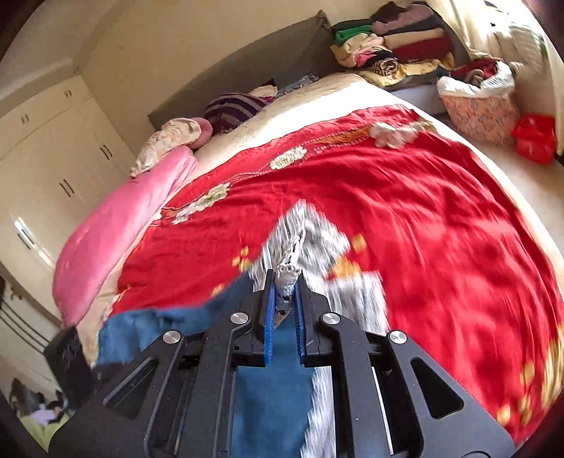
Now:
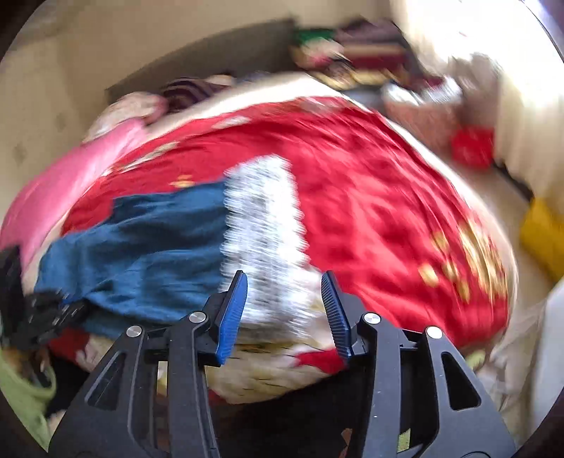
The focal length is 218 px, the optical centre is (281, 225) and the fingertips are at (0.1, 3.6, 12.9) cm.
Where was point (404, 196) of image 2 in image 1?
[510, 310]
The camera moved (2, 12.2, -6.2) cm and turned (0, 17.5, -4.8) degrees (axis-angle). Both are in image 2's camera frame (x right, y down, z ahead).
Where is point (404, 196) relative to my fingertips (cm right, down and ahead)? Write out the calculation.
Same point in image 1: (510, 310)
Lens distortion: too large to triangulate
Depth ≈ 21.8 cm
Right of the camera ≈ 14.0 cm
Down from the camera ≈ -3.2 cm
Offset = (right, down, depth) − fingertips = (14.0, -3.2, 21.8) − (0.1, 3.6, 12.9) = (13.9, -6.8, 8.9) cm
Would closing now pinch that exact spot? no
